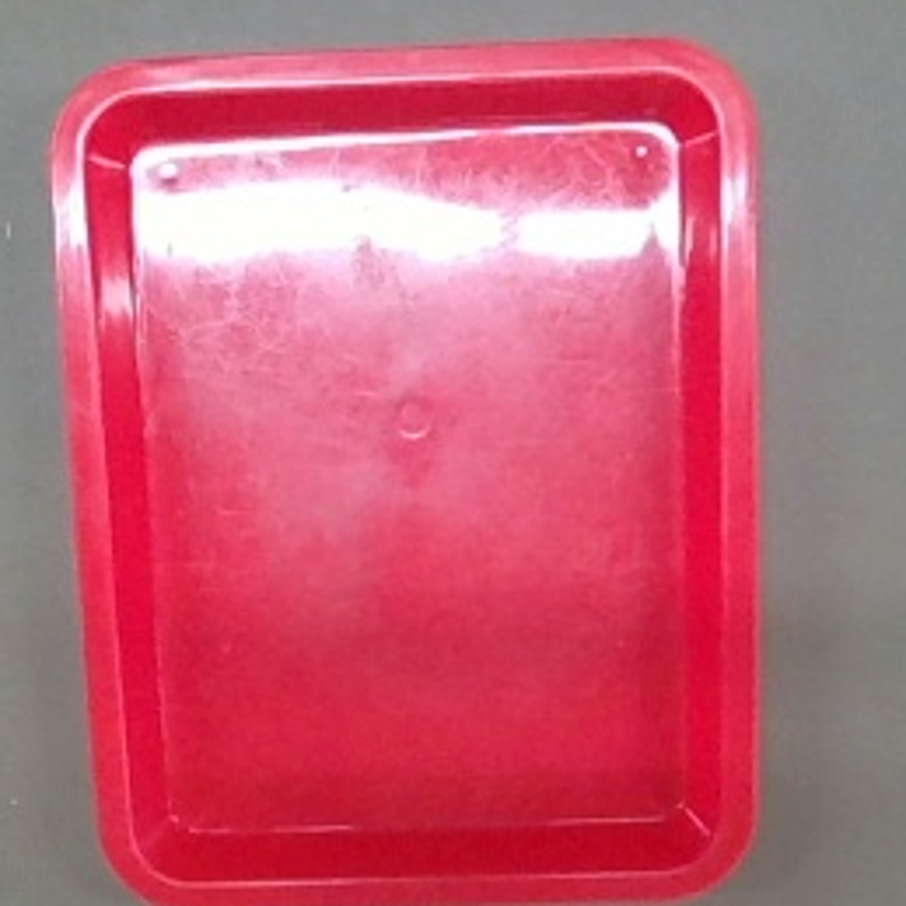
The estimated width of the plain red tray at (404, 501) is 10.4 in.
